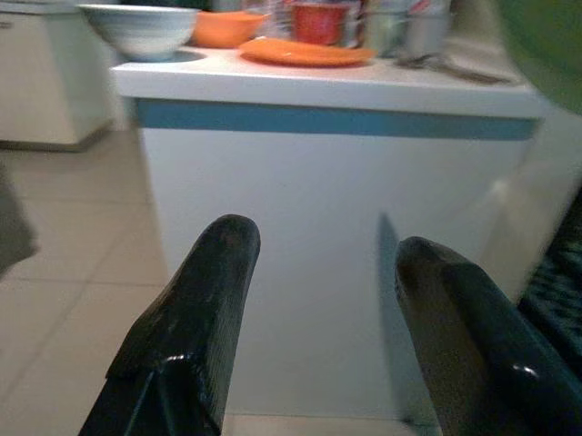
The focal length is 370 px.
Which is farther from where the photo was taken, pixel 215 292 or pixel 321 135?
pixel 321 135

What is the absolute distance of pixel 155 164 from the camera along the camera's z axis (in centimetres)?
54.8

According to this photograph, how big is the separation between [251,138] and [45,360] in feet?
2.89

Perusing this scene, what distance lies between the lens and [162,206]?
58.5cm

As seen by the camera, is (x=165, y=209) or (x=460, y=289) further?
(x=165, y=209)

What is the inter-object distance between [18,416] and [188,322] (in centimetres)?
109.0

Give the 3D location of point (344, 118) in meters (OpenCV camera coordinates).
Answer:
(0.070, -0.140, 0.513)

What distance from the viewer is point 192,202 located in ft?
1.91

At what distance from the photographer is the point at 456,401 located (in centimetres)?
6.9

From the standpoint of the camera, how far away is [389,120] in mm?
513

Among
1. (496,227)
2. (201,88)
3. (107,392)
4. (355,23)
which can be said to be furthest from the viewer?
(355,23)

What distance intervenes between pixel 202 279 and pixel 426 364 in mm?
53

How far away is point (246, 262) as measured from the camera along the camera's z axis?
8.7 cm

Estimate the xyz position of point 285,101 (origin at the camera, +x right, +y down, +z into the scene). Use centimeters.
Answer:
(-1.0, -15.7, 49.2)

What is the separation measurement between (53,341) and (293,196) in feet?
2.90

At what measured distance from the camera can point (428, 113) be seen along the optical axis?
1.662 feet

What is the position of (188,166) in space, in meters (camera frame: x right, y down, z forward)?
(-0.156, -0.078, 0.550)

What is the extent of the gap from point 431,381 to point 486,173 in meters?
0.55

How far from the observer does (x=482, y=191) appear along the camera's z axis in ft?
1.86

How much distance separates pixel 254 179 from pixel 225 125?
9.0cm

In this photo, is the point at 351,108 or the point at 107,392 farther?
the point at 351,108

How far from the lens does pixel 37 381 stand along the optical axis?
3.022 feet

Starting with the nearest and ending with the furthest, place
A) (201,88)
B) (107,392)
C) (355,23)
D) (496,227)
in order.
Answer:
(107,392) → (201,88) → (496,227) → (355,23)
